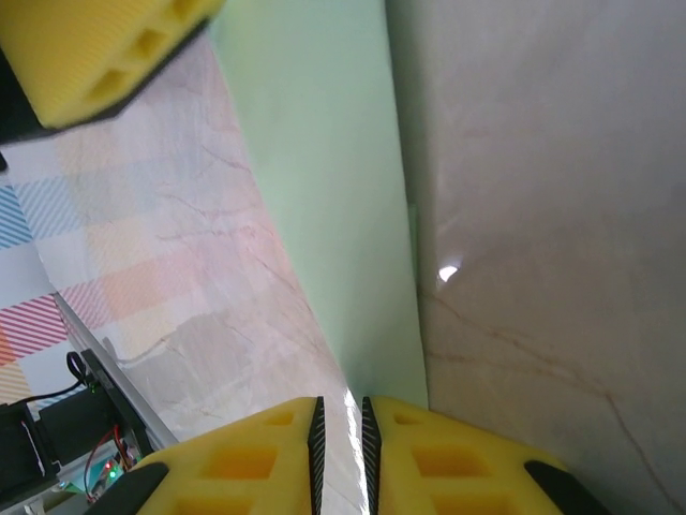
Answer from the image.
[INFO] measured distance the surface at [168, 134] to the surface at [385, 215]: 8.8cm
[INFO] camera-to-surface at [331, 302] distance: 9.2cm
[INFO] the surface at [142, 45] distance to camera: 8.0cm
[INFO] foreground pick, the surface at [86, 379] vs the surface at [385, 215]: the surface at [385, 215]
